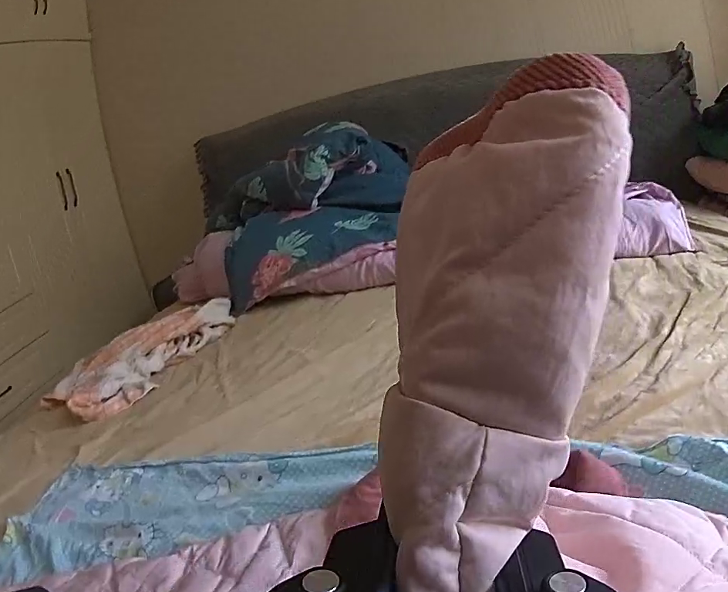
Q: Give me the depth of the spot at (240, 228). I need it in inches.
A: 57.6 in
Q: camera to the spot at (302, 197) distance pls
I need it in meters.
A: 1.382 m
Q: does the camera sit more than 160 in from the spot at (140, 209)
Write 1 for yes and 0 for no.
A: 0
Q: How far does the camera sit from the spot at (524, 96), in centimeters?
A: 8.0 cm
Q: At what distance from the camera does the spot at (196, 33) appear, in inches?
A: 82.7 in
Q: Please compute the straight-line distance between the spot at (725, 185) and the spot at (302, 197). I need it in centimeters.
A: 136.9 cm
